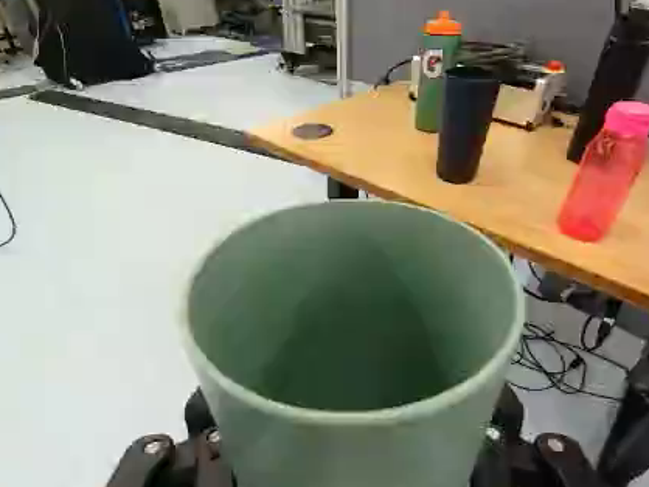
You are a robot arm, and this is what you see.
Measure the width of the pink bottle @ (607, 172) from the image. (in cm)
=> 6.7 cm
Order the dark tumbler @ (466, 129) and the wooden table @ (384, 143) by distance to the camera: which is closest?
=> The dark tumbler.
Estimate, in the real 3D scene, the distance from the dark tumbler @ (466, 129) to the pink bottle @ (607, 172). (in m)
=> That's roughly 0.202 m.
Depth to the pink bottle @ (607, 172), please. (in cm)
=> 44.3 cm, roughly.
